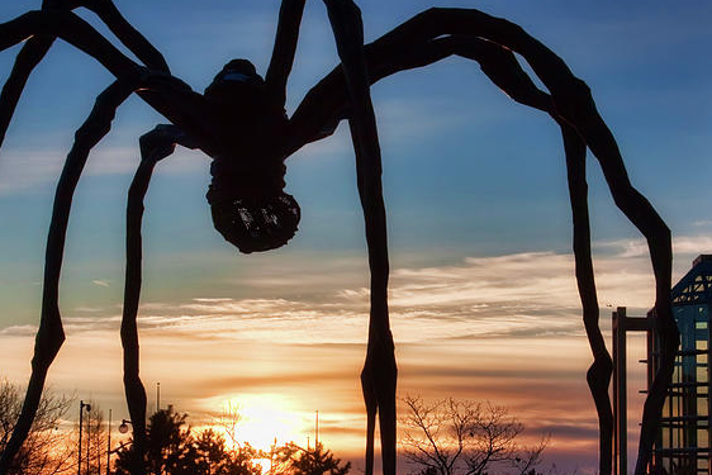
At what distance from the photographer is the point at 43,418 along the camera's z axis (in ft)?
137

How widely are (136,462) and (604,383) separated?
265 cm

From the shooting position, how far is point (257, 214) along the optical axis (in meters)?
6.68

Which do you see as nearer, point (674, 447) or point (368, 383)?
point (368, 383)

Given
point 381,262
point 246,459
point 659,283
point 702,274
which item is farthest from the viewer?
point 702,274

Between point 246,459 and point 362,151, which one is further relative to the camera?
point 246,459

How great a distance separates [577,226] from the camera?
665 centimetres

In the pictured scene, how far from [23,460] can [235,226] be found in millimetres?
33988

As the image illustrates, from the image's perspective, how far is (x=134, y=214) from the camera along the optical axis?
7.19 meters

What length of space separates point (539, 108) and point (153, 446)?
70.5 ft

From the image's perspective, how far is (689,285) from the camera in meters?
56.9

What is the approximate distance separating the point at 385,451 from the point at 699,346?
55797mm

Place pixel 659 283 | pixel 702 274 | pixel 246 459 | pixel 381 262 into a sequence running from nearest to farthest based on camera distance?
pixel 381 262, pixel 659 283, pixel 246 459, pixel 702 274

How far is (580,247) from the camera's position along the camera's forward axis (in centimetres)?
662

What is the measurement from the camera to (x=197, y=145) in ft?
22.2

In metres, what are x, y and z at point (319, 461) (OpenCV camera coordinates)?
(-0.90, 5.59, 32.24)

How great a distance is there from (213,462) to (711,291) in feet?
90.0

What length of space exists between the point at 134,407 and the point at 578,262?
254 cm

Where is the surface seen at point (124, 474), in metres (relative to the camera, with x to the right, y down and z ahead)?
(-6.54, 6.70, 36.40)

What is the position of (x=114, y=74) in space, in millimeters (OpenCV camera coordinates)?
(-1200, -813, 6420)

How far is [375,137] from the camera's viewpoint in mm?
5342

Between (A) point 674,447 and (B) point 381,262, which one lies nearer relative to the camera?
(B) point 381,262

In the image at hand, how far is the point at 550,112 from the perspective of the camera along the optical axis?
6.77m
